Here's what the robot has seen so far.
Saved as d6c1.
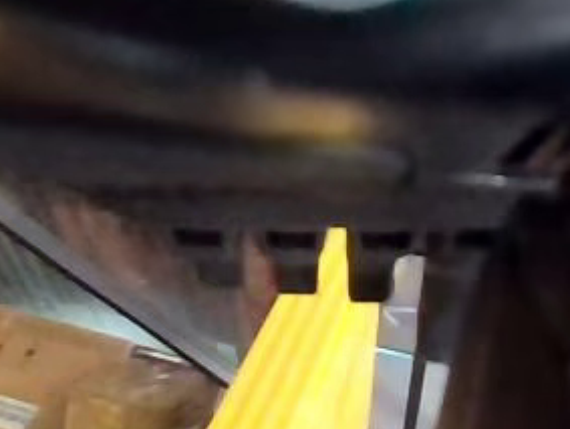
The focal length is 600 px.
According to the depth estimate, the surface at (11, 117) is 5.7 centimeters from the camera.
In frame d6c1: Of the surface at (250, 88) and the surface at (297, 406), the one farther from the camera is the surface at (297, 406).
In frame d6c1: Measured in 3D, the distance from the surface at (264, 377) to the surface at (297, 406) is 2.6 centimeters.
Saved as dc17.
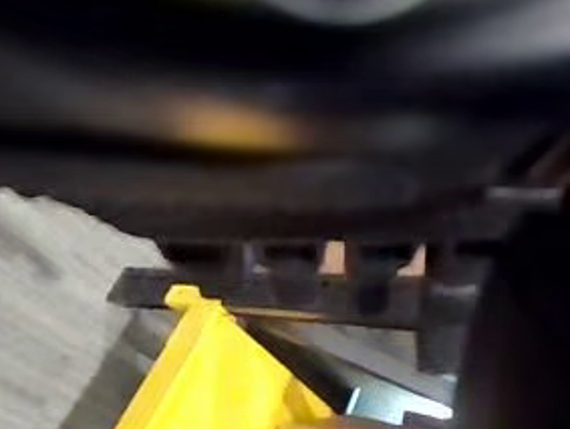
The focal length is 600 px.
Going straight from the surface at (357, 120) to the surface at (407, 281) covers 6.5 centimeters.
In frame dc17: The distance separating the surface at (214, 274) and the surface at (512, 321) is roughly 6.4 centimeters.
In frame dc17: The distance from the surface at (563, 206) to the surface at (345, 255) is 4.7 centimeters.
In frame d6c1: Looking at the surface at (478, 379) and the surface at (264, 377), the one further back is the surface at (264, 377).
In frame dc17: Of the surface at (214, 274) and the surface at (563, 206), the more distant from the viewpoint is the surface at (214, 274).
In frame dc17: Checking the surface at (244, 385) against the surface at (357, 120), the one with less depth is the surface at (357, 120).
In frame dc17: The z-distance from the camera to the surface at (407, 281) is 11.2 centimeters.
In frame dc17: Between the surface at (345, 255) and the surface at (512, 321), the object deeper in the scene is the surface at (345, 255).
